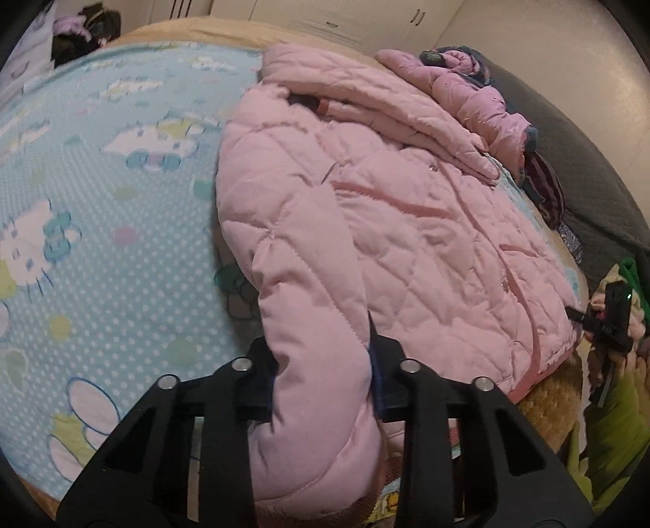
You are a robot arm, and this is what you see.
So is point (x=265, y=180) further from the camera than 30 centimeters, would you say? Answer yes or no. No.
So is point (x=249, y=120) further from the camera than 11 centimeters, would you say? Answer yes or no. Yes.
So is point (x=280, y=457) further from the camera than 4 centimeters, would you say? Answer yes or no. Yes.
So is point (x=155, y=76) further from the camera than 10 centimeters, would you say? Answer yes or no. Yes.
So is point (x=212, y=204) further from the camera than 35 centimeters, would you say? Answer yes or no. No.
